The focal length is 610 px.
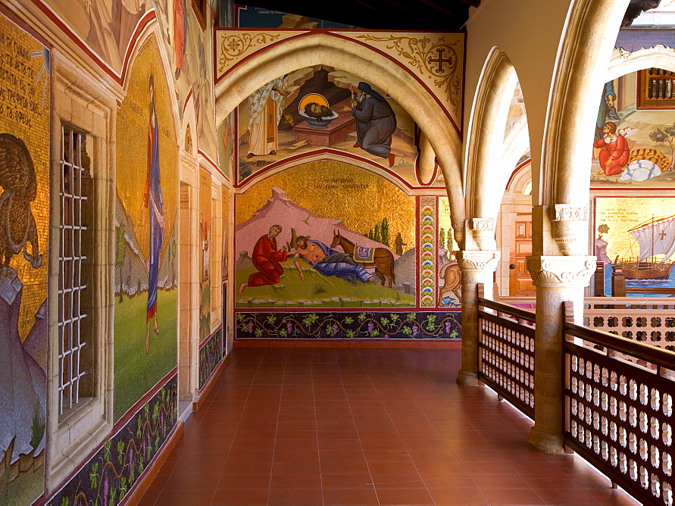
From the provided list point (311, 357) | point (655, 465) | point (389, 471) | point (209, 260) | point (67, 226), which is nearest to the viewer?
point (67, 226)

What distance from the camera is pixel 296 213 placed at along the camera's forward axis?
12.1 m

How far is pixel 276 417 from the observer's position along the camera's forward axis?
22.3ft

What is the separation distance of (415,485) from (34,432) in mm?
3141

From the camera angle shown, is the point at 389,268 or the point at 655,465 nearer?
the point at 655,465

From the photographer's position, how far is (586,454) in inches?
206

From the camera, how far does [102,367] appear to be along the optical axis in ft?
11.9

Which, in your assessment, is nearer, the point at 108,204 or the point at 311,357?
the point at 108,204

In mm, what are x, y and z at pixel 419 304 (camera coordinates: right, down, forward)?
(1652, 1033, 12312)

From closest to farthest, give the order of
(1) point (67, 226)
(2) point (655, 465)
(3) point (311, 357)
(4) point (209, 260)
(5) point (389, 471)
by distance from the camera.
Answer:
(1) point (67, 226), (2) point (655, 465), (5) point (389, 471), (4) point (209, 260), (3) point (311, 357)

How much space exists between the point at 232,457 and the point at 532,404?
10.9 ft

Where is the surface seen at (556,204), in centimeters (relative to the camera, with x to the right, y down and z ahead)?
(196, -43, 547)

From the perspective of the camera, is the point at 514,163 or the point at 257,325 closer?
the point at 514,163

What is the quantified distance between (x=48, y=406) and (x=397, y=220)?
32.5 ft

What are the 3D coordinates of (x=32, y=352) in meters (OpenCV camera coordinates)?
(-1.32, 0.43, 2.61)

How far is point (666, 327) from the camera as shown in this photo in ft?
27.3

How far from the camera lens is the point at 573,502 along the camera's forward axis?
14.9ft

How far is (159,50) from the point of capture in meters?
5.09

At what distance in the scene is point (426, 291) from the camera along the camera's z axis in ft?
40.4

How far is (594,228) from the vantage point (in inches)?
508

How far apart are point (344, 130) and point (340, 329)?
13.0 ft

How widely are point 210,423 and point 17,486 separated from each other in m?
4.16

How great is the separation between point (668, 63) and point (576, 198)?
3.17m
